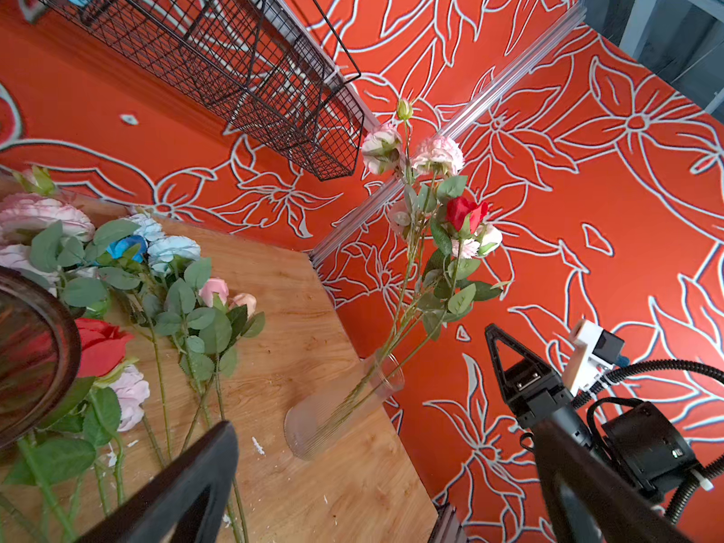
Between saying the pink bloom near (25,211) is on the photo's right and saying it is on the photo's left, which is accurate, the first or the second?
the second
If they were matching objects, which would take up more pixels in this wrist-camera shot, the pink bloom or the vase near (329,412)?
the pink bloom
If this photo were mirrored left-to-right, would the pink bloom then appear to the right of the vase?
yes
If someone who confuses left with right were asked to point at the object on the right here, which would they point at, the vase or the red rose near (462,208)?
the vase
